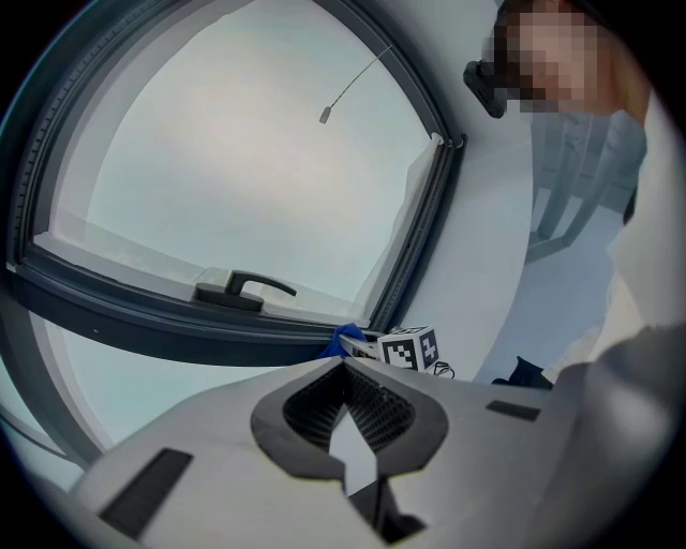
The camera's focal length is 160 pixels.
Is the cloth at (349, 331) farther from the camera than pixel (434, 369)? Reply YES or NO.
YES
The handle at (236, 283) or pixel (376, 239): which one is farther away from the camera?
pixel (376, 239)
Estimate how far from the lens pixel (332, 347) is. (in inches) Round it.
14 in
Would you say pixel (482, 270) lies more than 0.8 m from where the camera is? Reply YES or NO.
NO
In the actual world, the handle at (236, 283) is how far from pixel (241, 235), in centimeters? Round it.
8 cm
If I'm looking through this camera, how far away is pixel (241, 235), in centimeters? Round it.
25 cm
